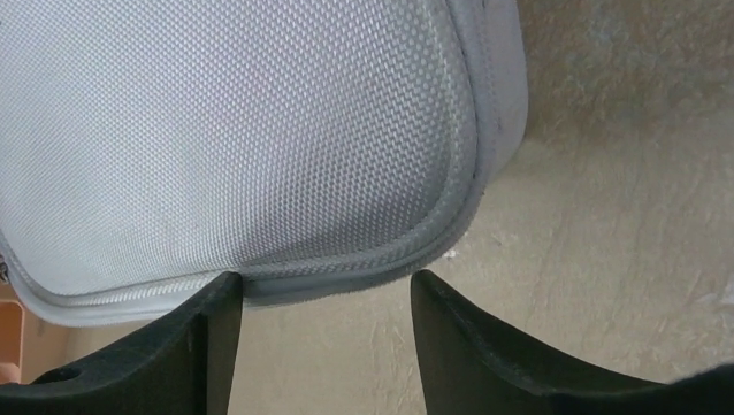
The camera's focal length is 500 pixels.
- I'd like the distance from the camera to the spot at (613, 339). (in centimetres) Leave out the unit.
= 19.9
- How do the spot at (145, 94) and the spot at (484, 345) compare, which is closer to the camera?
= spot at (484, 345)
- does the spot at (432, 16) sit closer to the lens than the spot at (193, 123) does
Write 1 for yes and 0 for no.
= 1
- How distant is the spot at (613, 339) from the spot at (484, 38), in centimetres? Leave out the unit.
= 14.8
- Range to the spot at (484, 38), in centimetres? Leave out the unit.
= 10.2
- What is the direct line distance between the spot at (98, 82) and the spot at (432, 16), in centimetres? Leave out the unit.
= 9.8
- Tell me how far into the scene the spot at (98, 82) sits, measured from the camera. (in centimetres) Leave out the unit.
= 13.8
